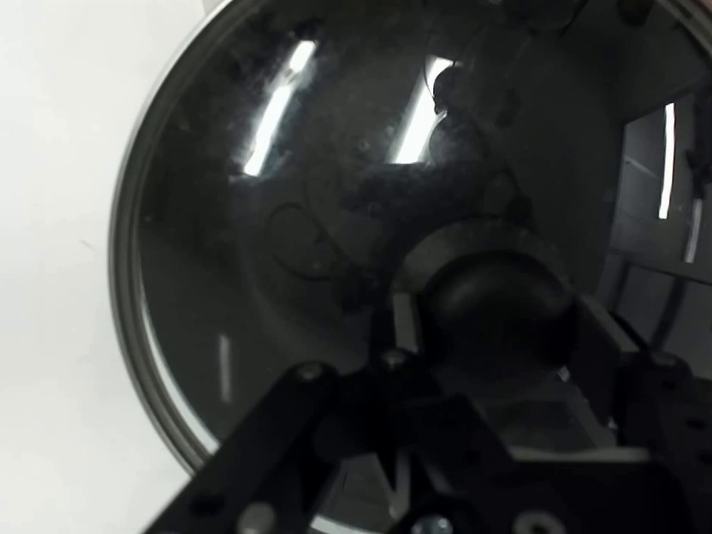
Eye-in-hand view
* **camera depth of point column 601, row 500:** 86 mm
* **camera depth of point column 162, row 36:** 289 mm
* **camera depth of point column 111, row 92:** 294 mm
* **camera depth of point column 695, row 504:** 73 mm
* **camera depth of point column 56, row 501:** 340 mm
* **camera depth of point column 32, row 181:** 302 mm
